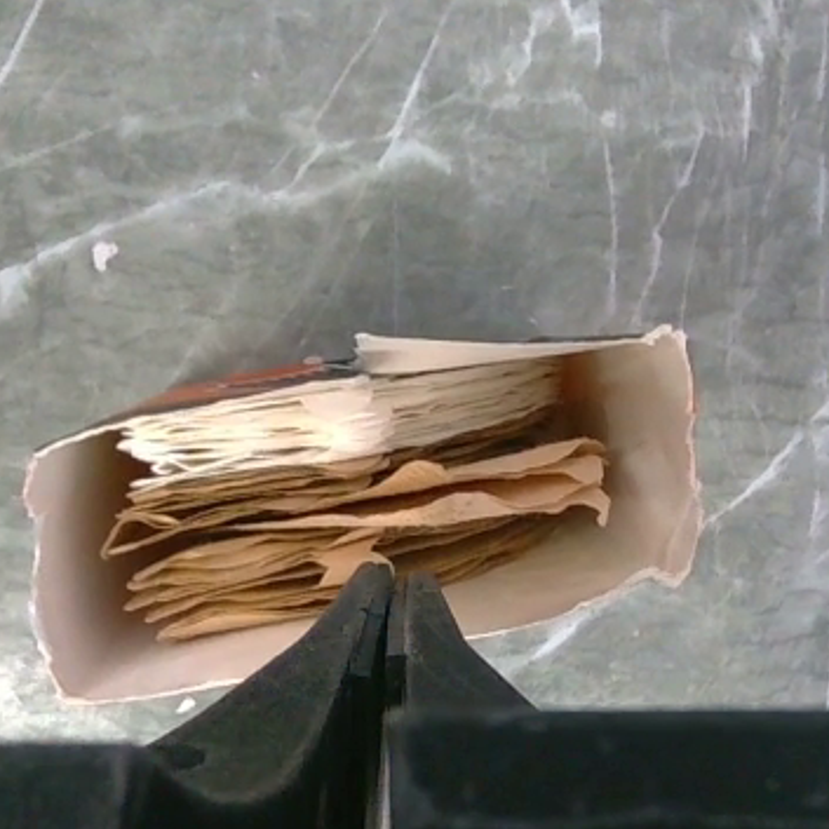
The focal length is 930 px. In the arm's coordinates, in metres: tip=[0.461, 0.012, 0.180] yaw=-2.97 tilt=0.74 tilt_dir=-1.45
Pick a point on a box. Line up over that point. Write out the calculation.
Box: pixel (625, 388)
Going straight down, the gripper lands at: (405, 508)
Error right in the image ≈ 0.051 m
Error up in the image ≈ 0.027 m
Image right, in the arm's axes = (cos(yaw), sin(yaw)) = (cos(-2.97), sin(-2.97)) = (-0.985, -0.171)
Image up, in the arm's axes = (-sin(yaw), cos(yaw)) = (0.171, -0.985)
Move = error right · image right + error up · image up = 0.051 · (-0.985, -0.171) + 0.027 · (0.171, -0.985) = (-0.046, -0.035) m
Goal = tip + move = (0.461, 0.012) + (-0.046, -0.035) = (0.415, -0.023) m
Length of the move = √((-0.046)² + (-0.035)²) = 0.058 m
Lined up to begin with (within 0.02 m)? 0.058 ≥ 0.02, so no
